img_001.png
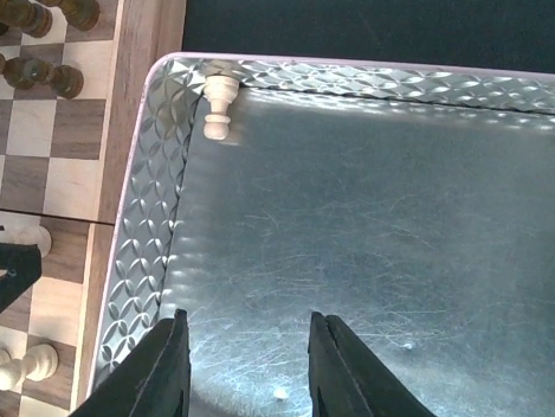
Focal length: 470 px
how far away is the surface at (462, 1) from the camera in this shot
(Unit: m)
0.191 m.
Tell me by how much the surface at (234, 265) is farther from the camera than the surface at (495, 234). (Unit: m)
0.030 m.
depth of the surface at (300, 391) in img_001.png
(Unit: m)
0.202 m.
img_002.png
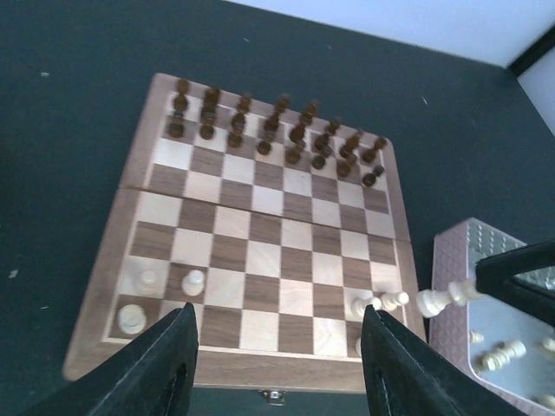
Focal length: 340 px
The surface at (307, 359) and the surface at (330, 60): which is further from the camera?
The surface at (330, 60).
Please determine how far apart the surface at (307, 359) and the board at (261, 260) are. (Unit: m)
0.088 m.
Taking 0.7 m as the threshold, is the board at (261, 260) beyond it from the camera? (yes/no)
No.
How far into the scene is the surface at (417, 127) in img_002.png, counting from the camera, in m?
0.505 m.
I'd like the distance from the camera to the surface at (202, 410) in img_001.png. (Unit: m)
0.214 m.
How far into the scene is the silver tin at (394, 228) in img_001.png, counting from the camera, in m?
0.193 m.
